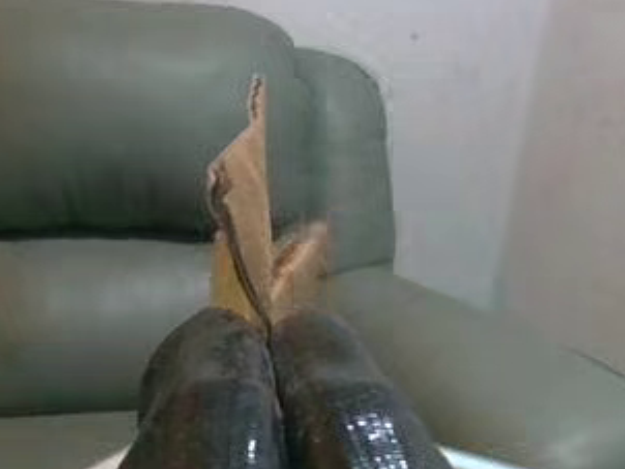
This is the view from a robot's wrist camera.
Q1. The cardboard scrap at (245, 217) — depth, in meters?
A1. around 0.100 meters

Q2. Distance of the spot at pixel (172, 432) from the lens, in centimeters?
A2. around 6.6 centimeters

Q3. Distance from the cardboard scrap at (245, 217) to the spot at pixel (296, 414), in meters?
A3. around 0.034 meters

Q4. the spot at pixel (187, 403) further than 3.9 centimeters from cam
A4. yes

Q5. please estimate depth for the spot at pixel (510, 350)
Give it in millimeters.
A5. around 1010 millimeters

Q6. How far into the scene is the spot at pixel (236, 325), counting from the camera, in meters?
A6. around 0.090 meters

